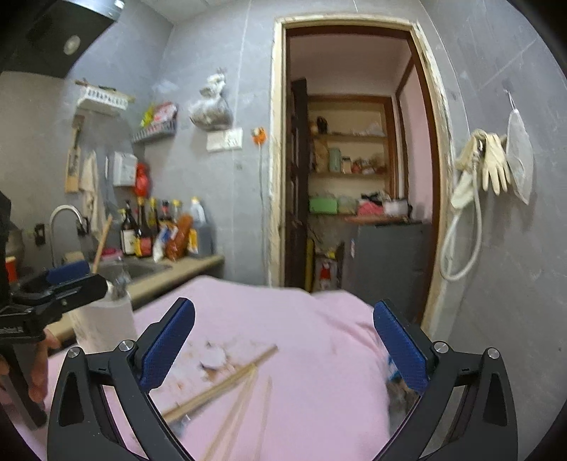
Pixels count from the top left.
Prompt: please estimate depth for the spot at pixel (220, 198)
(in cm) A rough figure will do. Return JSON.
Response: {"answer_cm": 90}

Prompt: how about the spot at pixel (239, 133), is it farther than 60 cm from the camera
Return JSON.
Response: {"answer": true}

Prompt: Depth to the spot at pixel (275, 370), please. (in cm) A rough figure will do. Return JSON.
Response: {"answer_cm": 27}

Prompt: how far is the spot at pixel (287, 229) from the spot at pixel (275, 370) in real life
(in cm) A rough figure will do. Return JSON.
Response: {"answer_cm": 72}

